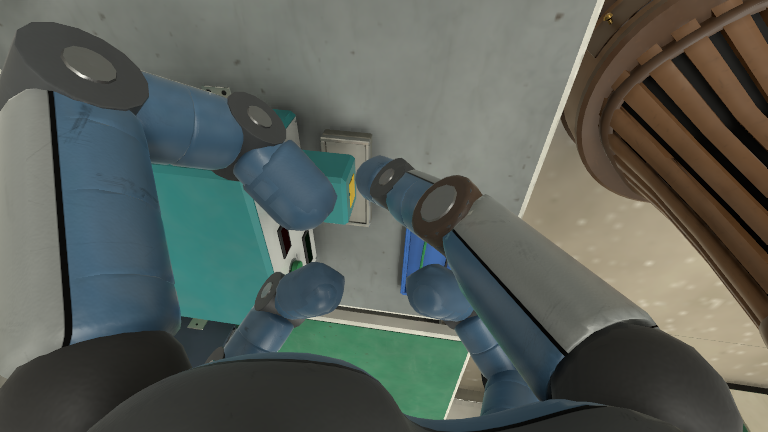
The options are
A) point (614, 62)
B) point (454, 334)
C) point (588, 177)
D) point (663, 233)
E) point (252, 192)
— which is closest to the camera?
point (252, 192)

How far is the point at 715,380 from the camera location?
1.86 inches

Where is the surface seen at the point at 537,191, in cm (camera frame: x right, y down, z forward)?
(60.3, -9.6, 139.2)

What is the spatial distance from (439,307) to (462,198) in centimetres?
6.1

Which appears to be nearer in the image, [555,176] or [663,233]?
[555,176]

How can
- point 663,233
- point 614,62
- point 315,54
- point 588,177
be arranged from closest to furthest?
point 315,54, point 614,62, point 588,177, point 663,233

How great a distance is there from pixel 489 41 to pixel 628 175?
2.554ft

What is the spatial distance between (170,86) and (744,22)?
1040mm

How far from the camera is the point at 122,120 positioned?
2.70 inches

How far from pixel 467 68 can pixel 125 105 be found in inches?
13.91

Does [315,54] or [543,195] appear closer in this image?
[315,54]

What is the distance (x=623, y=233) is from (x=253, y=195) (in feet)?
5.589

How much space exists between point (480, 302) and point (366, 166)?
96 millimetres

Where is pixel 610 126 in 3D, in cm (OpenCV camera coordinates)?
(56.0, -22.1, 87.7)

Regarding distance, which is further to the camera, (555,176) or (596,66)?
(555,176)

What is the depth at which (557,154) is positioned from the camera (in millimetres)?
1278

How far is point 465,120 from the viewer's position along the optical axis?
406mm

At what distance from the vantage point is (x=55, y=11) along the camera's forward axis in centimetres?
39.3

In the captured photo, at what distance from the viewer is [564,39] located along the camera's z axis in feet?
1.112

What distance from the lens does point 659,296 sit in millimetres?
1673

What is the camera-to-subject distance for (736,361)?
191.0 centimetres

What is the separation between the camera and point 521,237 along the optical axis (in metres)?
0.077

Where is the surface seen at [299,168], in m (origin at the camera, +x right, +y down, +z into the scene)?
(-0.026, -0.014, 0.107)
